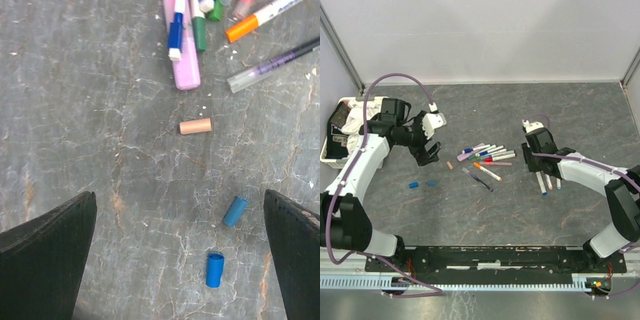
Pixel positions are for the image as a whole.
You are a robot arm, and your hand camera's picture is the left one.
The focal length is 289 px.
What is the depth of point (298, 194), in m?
0.289
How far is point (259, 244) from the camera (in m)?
0.298
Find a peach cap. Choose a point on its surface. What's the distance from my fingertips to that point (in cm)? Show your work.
Where the fingertips would meet: pixel (178, 196), depth ≈ 14.9 cm
Peach cap: pixel (194, 126), depth ≈ 28.2 cm
Forward = object depth - fingertip depth = 28.2 - 14.9 = 13.3 cm
Right of the fingertips ≈ 1.4 cm
Down from the fingertips ≈ -5.2 cm
Distance = √(forward² + right² + down²) = √(13.3² + 1.4² + (-5.2)²) = 14.3 cm
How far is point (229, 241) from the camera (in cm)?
30.0
